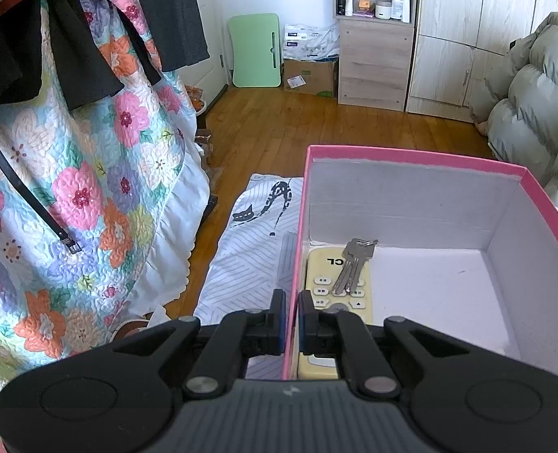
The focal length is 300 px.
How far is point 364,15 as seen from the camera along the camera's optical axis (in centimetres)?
145.7

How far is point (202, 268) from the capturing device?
109.4 cm

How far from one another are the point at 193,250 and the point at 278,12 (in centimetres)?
172.9

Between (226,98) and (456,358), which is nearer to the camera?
(456,358)

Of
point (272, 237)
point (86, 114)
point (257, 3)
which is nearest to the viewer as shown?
point (272, 237)

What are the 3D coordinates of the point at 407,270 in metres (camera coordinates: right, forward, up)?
(0.120, 0.265, -0.041)

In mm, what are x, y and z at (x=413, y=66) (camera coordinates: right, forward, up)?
(819, 1549, 985)

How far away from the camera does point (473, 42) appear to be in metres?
1.283

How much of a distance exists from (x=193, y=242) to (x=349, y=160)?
3.372 feet

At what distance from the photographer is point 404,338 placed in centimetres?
7.5

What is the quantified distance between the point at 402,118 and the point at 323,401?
2.014 m

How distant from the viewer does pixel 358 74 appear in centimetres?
171.3

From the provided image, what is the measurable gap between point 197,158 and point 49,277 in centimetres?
66.7

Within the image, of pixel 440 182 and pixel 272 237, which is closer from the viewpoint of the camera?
pixel 440 182

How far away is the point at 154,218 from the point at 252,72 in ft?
5.499

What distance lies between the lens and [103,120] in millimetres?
696

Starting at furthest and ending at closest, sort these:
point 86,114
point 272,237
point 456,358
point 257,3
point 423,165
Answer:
point 257,3 → point 86,114 → point 272,237 → point 423,165 → point 456,358

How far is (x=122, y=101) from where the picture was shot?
0.762m

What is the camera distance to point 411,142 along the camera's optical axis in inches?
61.61

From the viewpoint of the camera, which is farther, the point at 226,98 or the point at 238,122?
the point at 226,98

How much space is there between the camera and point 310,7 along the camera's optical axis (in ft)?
5.410

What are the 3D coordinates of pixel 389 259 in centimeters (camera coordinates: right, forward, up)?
(10.5, 27.6, -3.1)

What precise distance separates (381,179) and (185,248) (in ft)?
3.074
